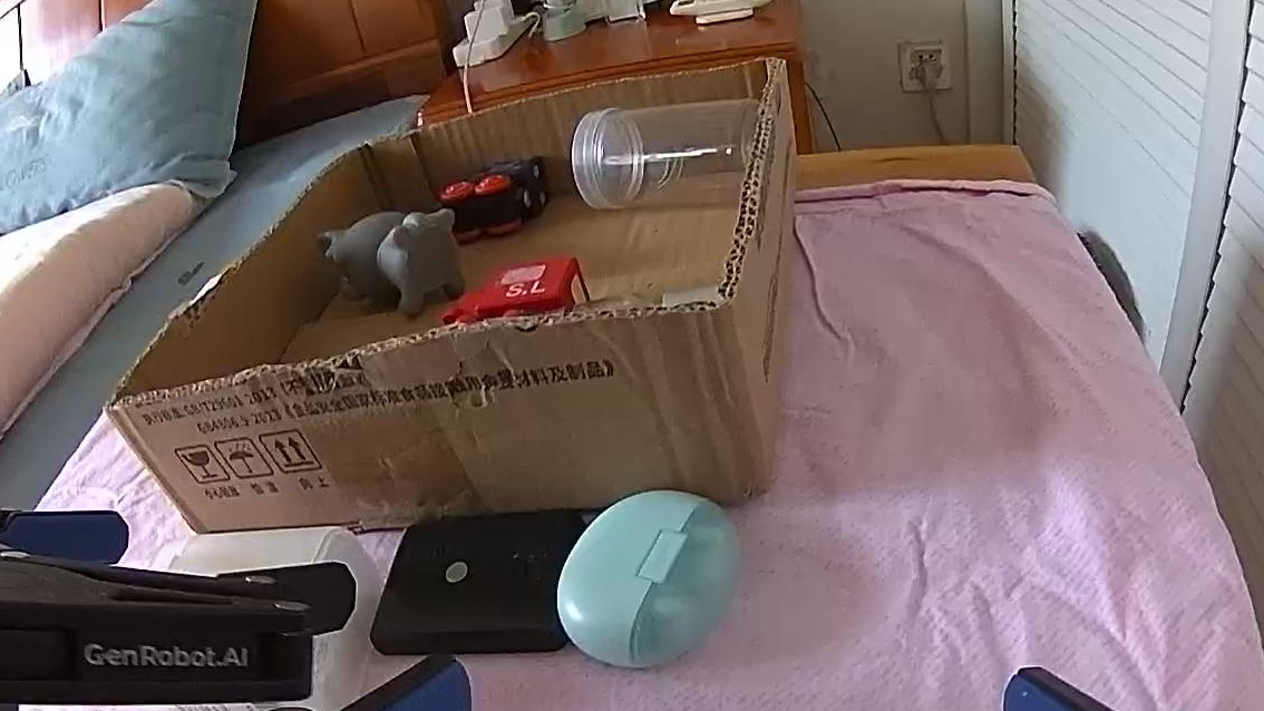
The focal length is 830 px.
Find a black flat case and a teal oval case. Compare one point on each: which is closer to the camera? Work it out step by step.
Black flat case: pixel (485, 582), depth: about 25.0 cm
Teal oval case: pixel (652, 576), depth: about 22.5 cm
Comparison: 22.5 < 25.0
Answer: teal oval case
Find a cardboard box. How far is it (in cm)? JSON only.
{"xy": [591, 426], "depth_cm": 24.1}
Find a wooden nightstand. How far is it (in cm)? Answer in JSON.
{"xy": [647, 47], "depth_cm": 89.8}
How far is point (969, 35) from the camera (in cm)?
116.5
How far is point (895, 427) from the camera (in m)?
0.281
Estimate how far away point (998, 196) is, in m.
0.388
